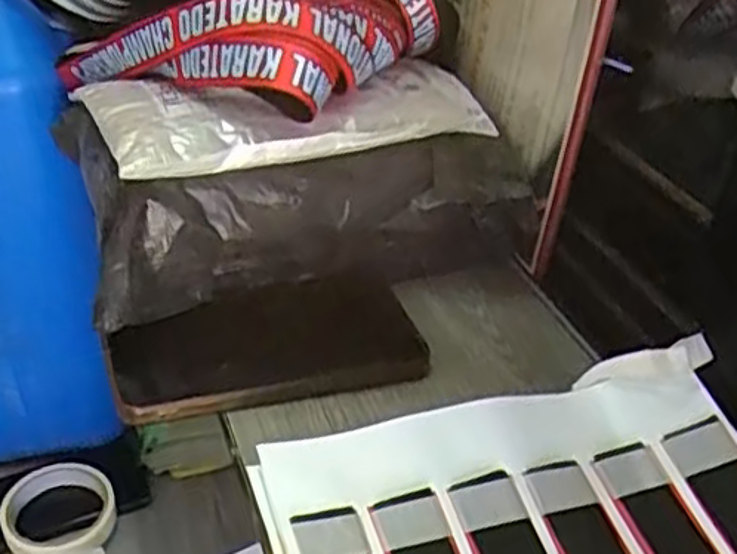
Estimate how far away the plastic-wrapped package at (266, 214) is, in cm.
52.3
